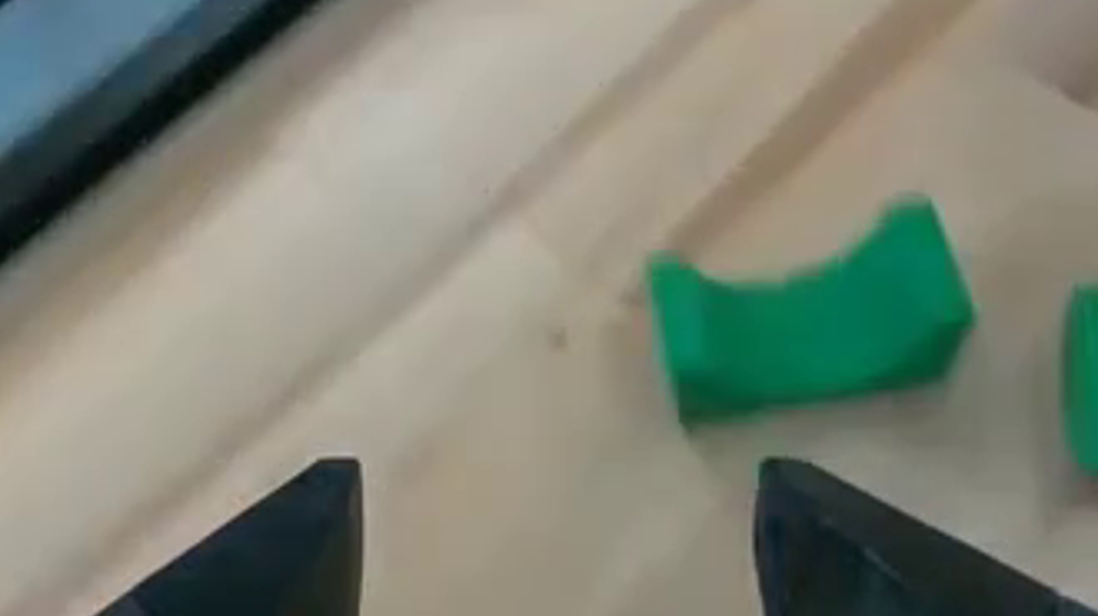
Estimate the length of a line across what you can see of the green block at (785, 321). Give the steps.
Real size ≈ 6.0 cm
Edge pixels: (660, 350), (961, 281)
Size in pixels = √((961 - 660)² + (350 - 281)²) = 309 px
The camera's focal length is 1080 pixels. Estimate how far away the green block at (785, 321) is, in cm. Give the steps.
Depth = focal length · real size / size in pixels = 1080 · 6.0 / 309 = 21.0 cm
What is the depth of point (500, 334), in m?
0.261
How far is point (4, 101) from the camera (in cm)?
157.7
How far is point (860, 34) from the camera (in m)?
0.277
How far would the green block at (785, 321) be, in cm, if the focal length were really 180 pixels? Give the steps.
Depth = focal length · real size / size in pixels = 180 · 6.0 / 309 = 3.5 cm
